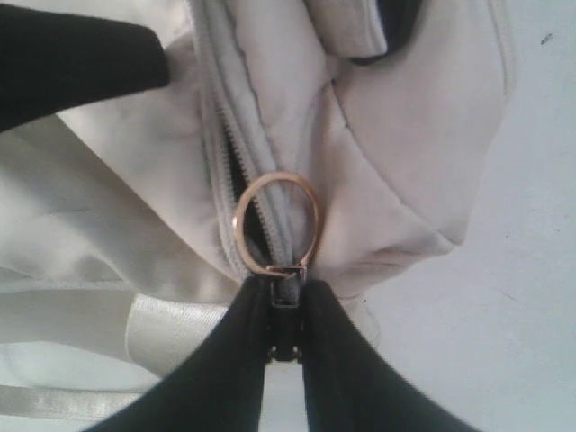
1. How far away from the viewer does pixel (505, 355) sit in cm? No need to be exact.
26 cm
2. Find the depth of pixel (526, 188). Report lengths in cm. No need to be exact.
25 cm
3. Can you tell me which is farther away, pixel (258, 288) or pixel (574, 292)?
Pixel (574, 292)
4. I want to know how far pixel (518, 330) is from the camera. Report lengths in cm. No need to be exact.
26 cm
5. Tell me which of pixel (490, 348) and pixel (312, 351) sits nearer to the lens.
Pixel (312, 351)
6. distance pixel (574, 292) and pixel (258, 288)
Report lengths in cm. No need to be exact.
22 cm
7. What's the as-the-crow-flies distance from pixel (312, 351) to pixel (526, 188) in cm? No need to be exact.
21 cm
